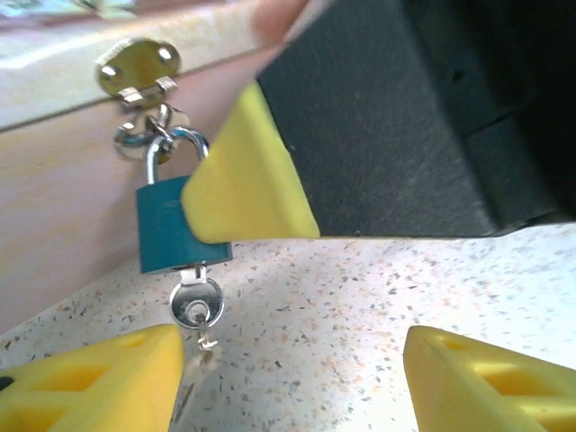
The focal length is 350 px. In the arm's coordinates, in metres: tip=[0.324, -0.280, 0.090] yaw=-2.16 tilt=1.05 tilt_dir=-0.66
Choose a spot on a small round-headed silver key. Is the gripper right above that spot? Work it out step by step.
Small round-headed silver key: pixel (196, 305)
Where the gripper would land: (272, 383)
Offset right in the picture ≈ -0.026 m
Offset up in the picture ≈ 0.010 m
Picture right, in the arm's axes = (cos(yaw), sin(yaw)) = (cos(-2.16), sin(-2.16)) = (-0.556, -0.831)
Picture up, in the arm's axes = (-sin(yaw), cos(yaw)) = (0.831, -0.556)
Move = offset right * picture right + offset up * picture up = -0.026 * (-0.556, -0.831) + 0.010 * (0.831, -0.556) = (0.023, 0.016) m
Goal = tip + move = (0.324, -0.280) + (0.023, 0.016) = (0.347, -0.264) m
Distance to move = sqrt(0.023^2 + 0.016^2) = 0.028 m
Lined up (within 0.02 m)? 0.028 >= 0.02, so no
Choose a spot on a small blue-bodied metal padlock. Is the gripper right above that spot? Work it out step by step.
Small blue-bodied metal padlock: pixel (166, 238)
Where the gripper would land: (272, 383)
Offset right in the picture ≈ -0.034 m
Offset up in the picture ≈ 0.023 m
Picture right, in the arm's axes = (cos(yaw), sin(yaw)) = (cos(-2.16), sin(-2.16)) = (-0.556, -0.831)
Picture up, in the arm's axes = (-sin(yaw), cos(yaw)) = (0.831, -0.556)
Move = offset right * picture right + offset up * picture up = -0.034 * (-0.556, -0.831) + 0.023 * (0.831, -0.556) = (0.038, 0.015) m
Goal = tip + move = (0.324, -0.280) + (0.038, 0.015) = (0.362, -0.265) m
Distance to move = sqrt(0.038^2 + 0.015^2) = 0.041 m
Lined up (within 0.02 m)? 0.041 >= 0.02, so no
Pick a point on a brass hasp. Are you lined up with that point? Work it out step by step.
Brass hasp: pixel (136, 67)
Where the gripper would land: (272, 383)
Offset right in the picture ≈ -0.046 m
Offset up in the picture ≈ 0.061 m
Picture right, in the arm's axes = (cos(yaw), sin(yaw)) = (cos(-2.16), sin(-2.16)) = (-0.556, -0.831)
Picture up, in the arm's axes = (-sin(yaw), cos(yaw)) = (0.831, -0.556)
Move = offset right * picture right + offset up * picture up = -0.046 * (-0.556, -0.831) + 0.061 * (0.831, -0.556) = (0.076, 0.004) m
Goal = tip + move = (0.324, -0.280) + (0.076, 0.004) = (0.400, -0.276) m
Distance to move = sqrt(0.076^2 + 0.004^2) = 0.076 m
Lined up (within 0.02 m)? 0.076 >= 0.02, so no
